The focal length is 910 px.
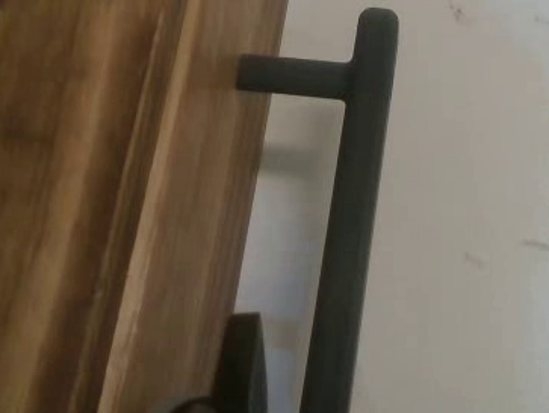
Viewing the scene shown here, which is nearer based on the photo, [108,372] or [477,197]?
[108,372]

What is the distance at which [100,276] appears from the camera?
0.24m

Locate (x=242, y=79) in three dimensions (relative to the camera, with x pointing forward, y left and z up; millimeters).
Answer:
(326, 11, 46)

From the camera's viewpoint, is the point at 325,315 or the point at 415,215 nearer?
the point at 325,315

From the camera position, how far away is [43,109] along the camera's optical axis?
256 millimetres

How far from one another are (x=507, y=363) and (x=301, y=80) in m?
0.13

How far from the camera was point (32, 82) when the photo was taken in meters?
0.26

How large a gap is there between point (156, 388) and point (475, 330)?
13.8 centimetres

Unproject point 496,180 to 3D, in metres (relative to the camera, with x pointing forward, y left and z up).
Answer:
(0.370, -0.090, 0.010)

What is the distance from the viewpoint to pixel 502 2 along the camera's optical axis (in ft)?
1.30

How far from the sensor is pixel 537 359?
0.35 metres

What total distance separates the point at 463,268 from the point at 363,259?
6.9 centimetres

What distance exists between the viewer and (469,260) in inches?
14.21

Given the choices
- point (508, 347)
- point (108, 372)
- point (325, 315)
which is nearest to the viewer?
point (108, 372)

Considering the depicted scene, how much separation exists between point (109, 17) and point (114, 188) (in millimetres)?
51

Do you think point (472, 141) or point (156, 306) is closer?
point (156, 306)

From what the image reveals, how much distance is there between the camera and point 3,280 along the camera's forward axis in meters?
0.24

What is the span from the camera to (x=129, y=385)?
0.816 feet

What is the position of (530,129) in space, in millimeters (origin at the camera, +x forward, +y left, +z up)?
(375, -105, 32)

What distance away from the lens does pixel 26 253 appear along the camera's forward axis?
0.24 metres

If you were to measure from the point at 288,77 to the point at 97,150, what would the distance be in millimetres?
95

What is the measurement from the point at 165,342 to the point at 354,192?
8.2cm

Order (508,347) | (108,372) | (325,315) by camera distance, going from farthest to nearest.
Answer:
1. (508,347)
2. (325,315)
3. (108,372)
